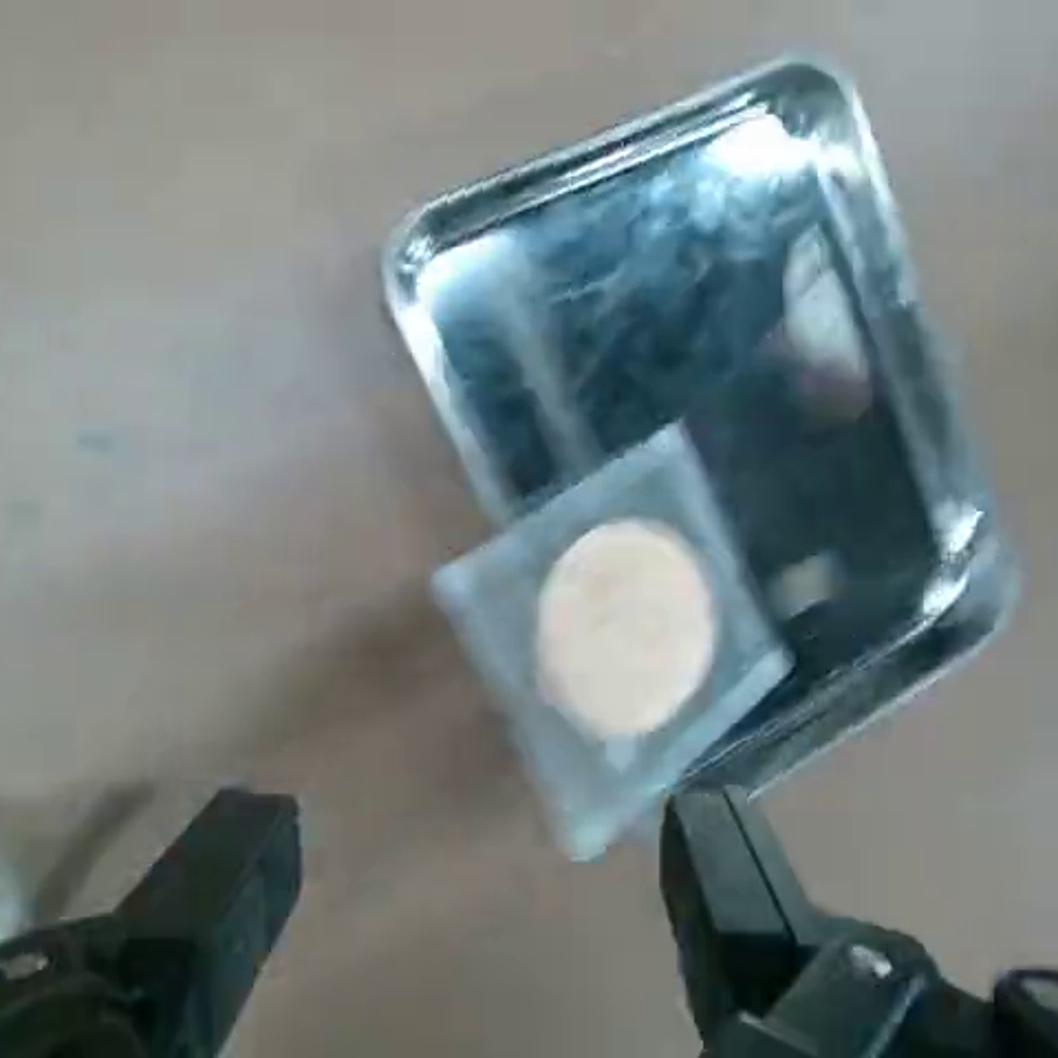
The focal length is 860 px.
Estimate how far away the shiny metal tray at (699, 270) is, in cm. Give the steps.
Physical size ≈ 26.4 cm
Opposite edges: (597, 137), (837, 734)
Apparent size = √((837 - 597)² + (734 - 137)²) = 643 px
Distance = focal length · physical size / apparent size = 860 · 26.4 / 643 = 35.3 cm
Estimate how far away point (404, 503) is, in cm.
32.1
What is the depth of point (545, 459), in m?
0.334
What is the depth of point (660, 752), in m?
0.342
